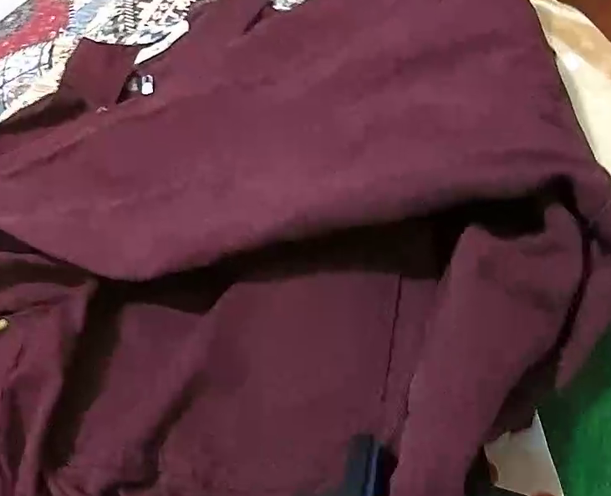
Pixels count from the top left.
quick q: the spot at pixel (x=456, y=162) under 10 in from the cam? Return a boolean.
Answer: True
Estimate the camera's range to the spot at pixel (x=132, y=311). Give it in inches. Reply in plain English.
Answer: The estimated depth of the spot at pixel (x=132, y=311) from the camera is 7.8 in.
Does the camera see the spot at pixel (x=63, y=372) at a greater distance than the spot at pixel (x=475, y=449)? Return a boolean.
Answer: True
